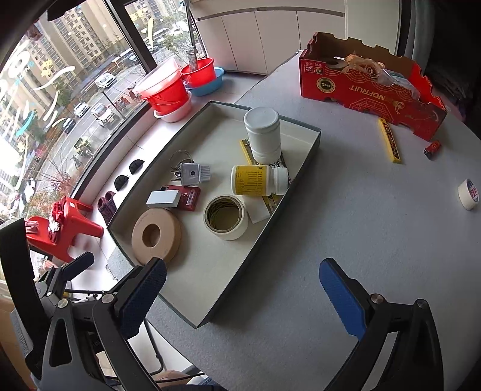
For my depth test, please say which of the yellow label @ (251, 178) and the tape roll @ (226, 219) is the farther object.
the tape roll
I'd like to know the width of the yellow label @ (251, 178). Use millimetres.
33 millimetres
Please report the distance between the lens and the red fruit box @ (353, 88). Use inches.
9.0 inches
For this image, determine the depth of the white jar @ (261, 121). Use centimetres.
18.0 centimetres
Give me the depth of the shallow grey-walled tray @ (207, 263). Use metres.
0.215 metres
